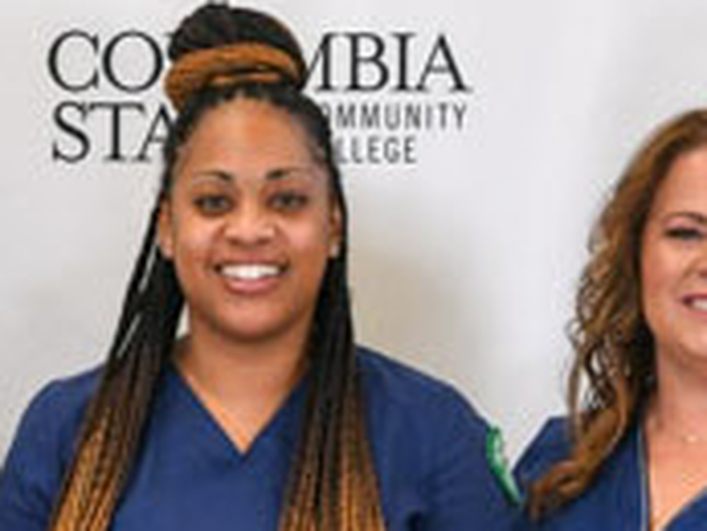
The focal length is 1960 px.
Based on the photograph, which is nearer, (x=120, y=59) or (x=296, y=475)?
(x=296, y=475)

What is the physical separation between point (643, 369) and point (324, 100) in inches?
29.8

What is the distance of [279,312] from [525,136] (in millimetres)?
871

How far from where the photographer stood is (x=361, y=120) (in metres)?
2.57

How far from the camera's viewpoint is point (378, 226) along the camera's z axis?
102 inches

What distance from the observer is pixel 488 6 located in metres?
2.58

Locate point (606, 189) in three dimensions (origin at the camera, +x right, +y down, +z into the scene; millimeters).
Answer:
(329, -98, 2586)

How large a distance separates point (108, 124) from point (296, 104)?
766mm

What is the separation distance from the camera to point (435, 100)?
2576 mm

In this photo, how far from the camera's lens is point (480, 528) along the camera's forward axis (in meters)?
1.81

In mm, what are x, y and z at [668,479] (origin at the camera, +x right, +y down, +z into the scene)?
(298, 204, 1870)

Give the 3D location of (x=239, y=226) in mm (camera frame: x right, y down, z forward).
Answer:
(-104, -35, 1782)

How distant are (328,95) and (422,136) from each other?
134mm

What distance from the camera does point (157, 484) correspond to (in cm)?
178

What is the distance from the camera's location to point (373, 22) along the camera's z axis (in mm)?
2570

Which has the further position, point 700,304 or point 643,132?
point 643,132

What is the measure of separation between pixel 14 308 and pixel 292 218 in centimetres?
86

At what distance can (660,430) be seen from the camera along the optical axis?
1.92 meters

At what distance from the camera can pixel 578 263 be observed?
102 inches

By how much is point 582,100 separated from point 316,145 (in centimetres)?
81

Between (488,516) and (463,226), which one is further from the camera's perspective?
(463,226)
